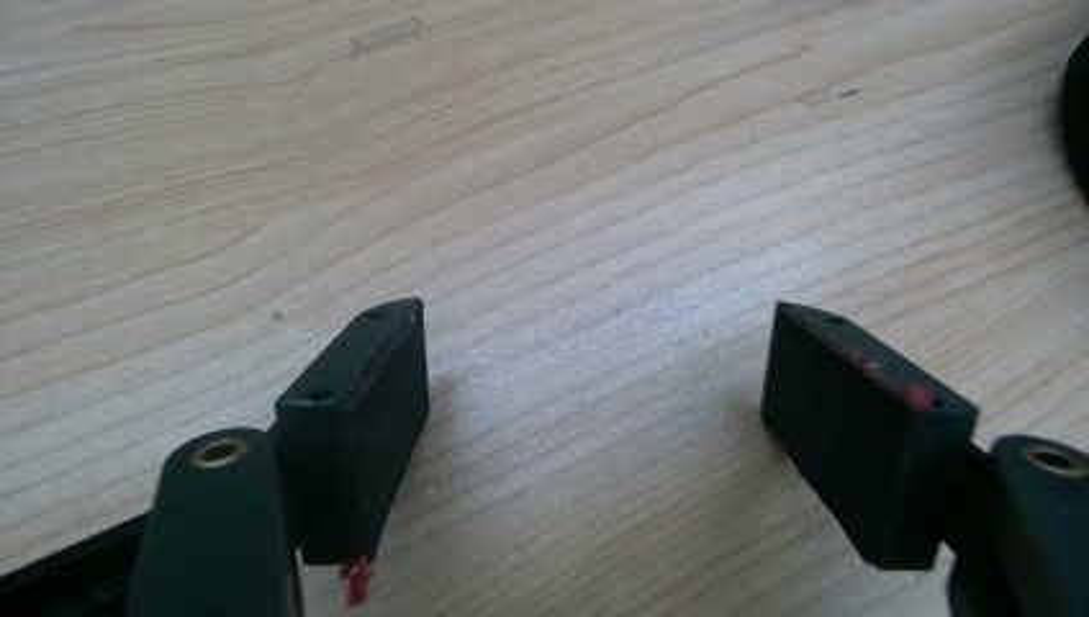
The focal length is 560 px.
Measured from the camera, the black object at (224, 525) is 60 mm away.
